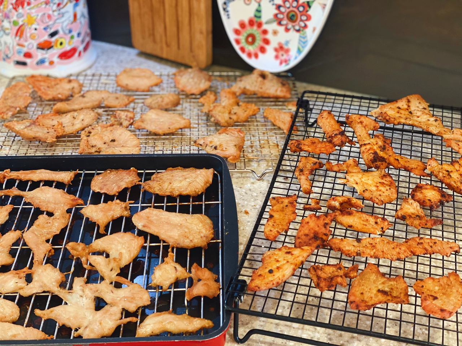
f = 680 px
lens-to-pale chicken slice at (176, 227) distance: 69.3 cm.
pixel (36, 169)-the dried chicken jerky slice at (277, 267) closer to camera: The dried chicken jerky slice at (277, 267).
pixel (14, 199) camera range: 75.0 cm.
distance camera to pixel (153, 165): 76.7 cm.
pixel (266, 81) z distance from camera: 97.6 cm.
